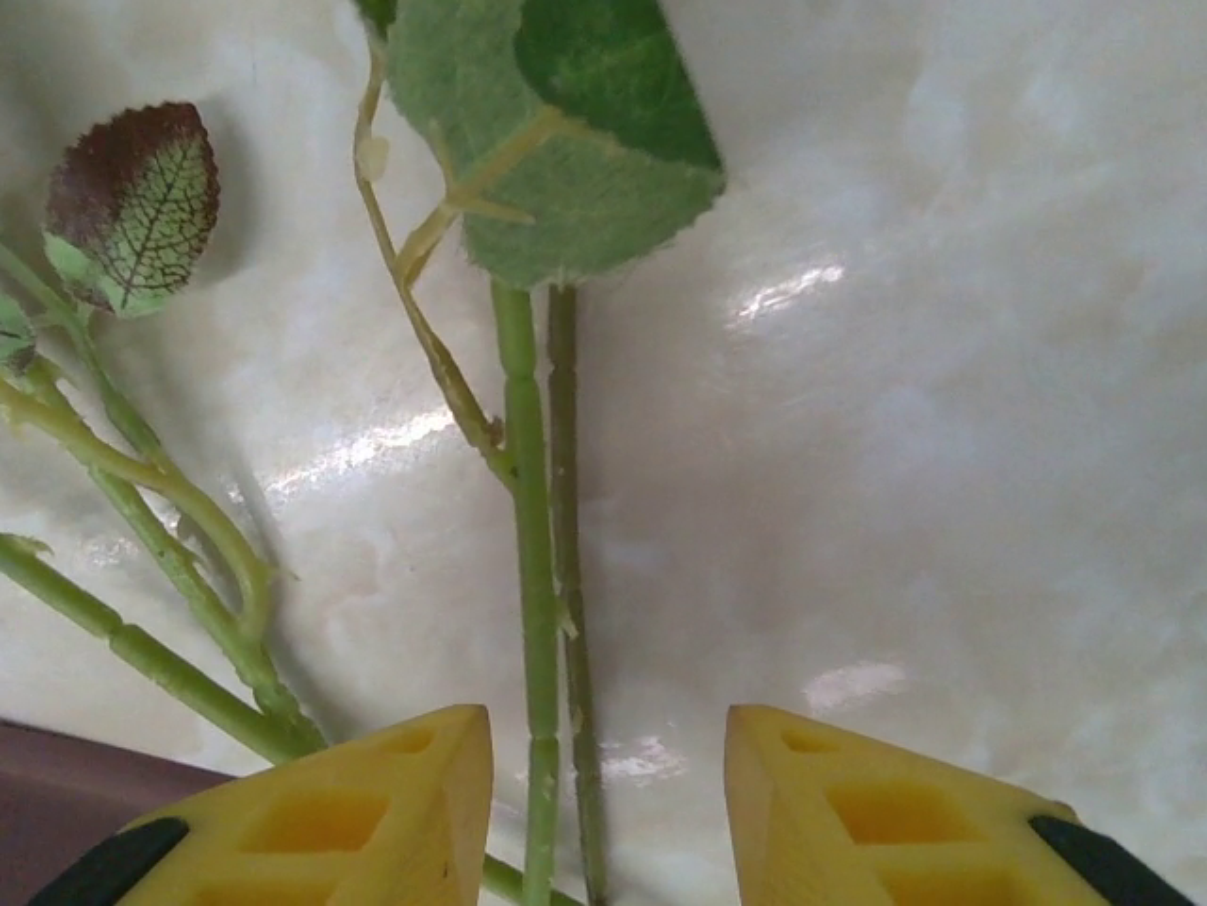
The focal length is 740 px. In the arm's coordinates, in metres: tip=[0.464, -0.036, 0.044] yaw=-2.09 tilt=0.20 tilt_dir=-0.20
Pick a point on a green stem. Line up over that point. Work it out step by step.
Green stem: at (513, 306)
Going straight down, the gripper lands at: (619, 621)
Offset right in the image ≈ -0.015 m
Offset up in the image ≈ 0.052 m
Image right, in the arm's axes = (cos(yaw), sin(yaw)) = (cos(-2.09), sin(-2.09)) = (-0.496, -0.868)
Image up, in the arm's axes = (-sin(yaw), cos(yaw)) = (0.868, -0.496)
Move = offset right × image right + offset up × image up = -0.015 × (-0.496, -0.868) + 0.052 × (0.868, -0.496) = (0.053, -0.013) m
Goal = tip + move = (0.464, -0.036) + (0.053, -0.013) = (0.517, -0.049) m
Length of the move = √(0.053² + (-0.013)²) = 0.055 m
Lined up before the move (within 0.02 m)? 0.055 ≥ 0.02, so no
